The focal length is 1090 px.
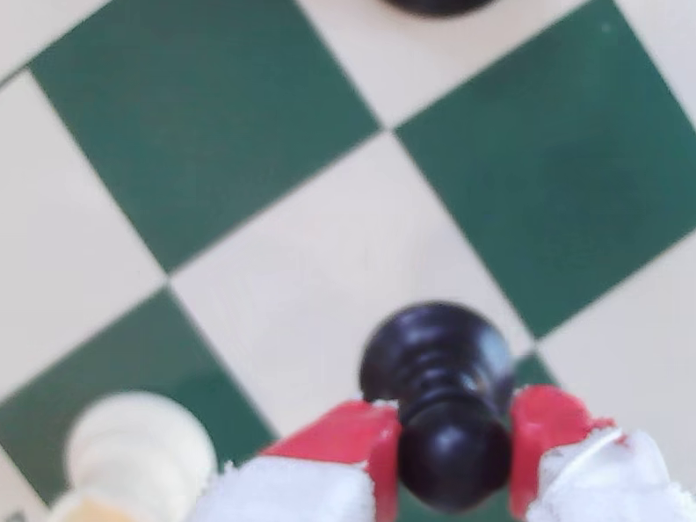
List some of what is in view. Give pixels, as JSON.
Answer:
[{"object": "black pawn", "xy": [438, 401]}]

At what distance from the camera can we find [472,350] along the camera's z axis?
0.121 m

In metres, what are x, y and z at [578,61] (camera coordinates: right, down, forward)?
(0.031, -0.027, 0.144)

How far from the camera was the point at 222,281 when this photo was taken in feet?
0.485

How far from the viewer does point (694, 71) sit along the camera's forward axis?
144mm

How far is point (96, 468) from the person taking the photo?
0.445ft

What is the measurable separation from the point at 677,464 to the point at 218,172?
79 mm

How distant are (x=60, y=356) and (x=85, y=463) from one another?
0.017 metres

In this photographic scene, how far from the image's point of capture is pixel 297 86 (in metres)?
0.144

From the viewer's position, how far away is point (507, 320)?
149 mm

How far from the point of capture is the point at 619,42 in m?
0.143

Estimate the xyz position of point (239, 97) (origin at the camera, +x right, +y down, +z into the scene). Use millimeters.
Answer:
(-15, -22, 144)

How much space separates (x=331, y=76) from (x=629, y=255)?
0.048m

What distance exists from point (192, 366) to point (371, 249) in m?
0.030

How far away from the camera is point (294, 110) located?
144 millimetres
